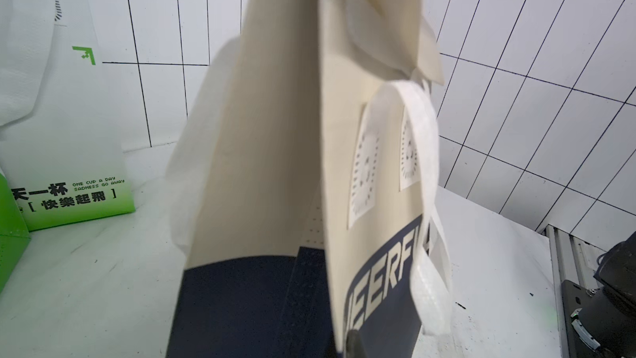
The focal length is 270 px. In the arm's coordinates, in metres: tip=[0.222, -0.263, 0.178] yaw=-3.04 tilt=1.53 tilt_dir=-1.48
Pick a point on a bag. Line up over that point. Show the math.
Bag: pixel (24, 73)
Going straight down, the gripper lands at: (336, 341)
Gap right in the image ≈ -0.288 m
Gap up in the image ≈ 0.199 m
Image right, in the arm's axes = (cos(yaw), sin(yaw)) = (cos(-3.04), sin(-3.04)) = (-0.995, -0.101)
Image up, in the arm's axes = (-sin(yaw), cos(yaw)) = (0.101, -0.995)
Move = gap right × image right + gap up × image up = -0.288 × (-0.995, -0.101) + 0.199 × (0.101, -0.995) = (0.307, -0.169) m
New position = tip + move = (0.222, -0.263) + (0.307, -0.169) = (0.529, -0.432) m
Length of the move = √(0.307² + (-0.169)²) = 0.350 m
Lined up to begin with (within 0.02 m)? 0.350 ≥ 0.02, so no
